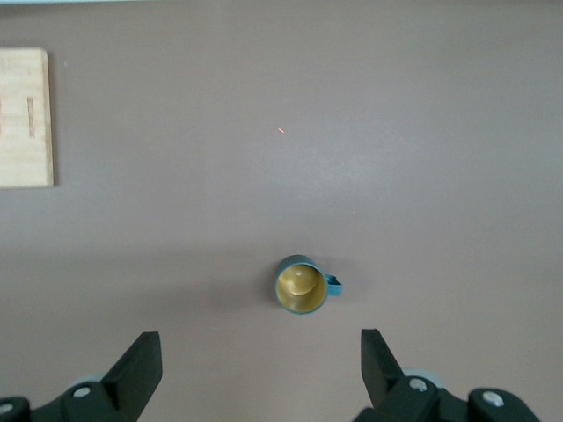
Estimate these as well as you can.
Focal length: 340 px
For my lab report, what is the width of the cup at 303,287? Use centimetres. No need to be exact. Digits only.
9

